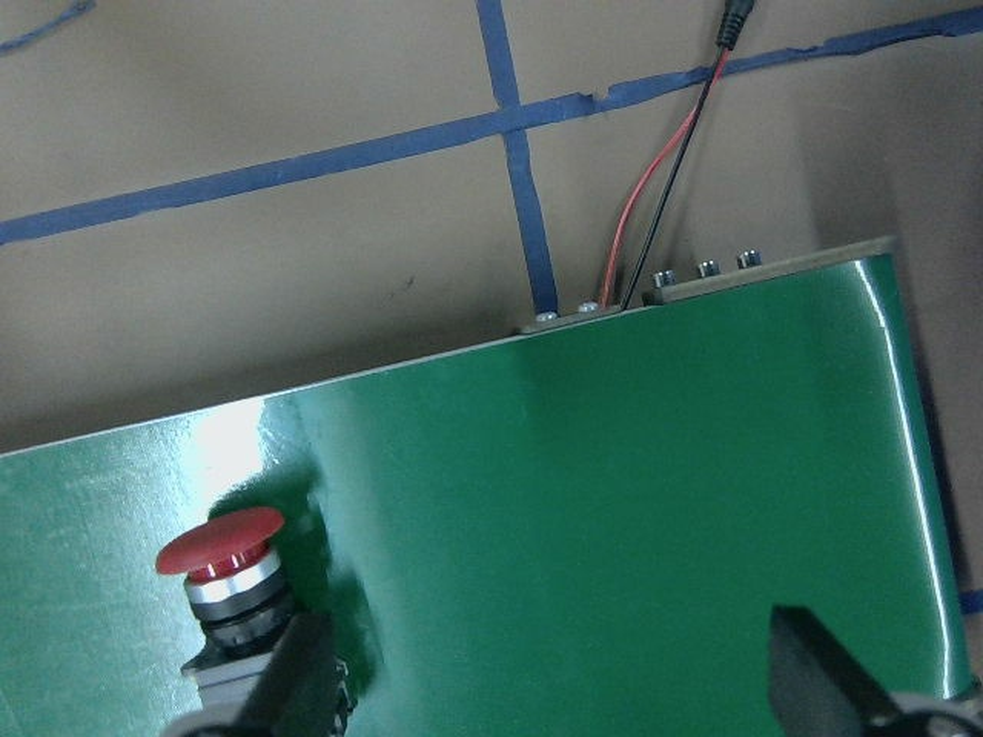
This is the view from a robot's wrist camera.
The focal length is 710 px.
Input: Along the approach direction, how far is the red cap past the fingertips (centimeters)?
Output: 6.8 cm.
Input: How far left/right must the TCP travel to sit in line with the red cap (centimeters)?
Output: Left by 9.6 cm.
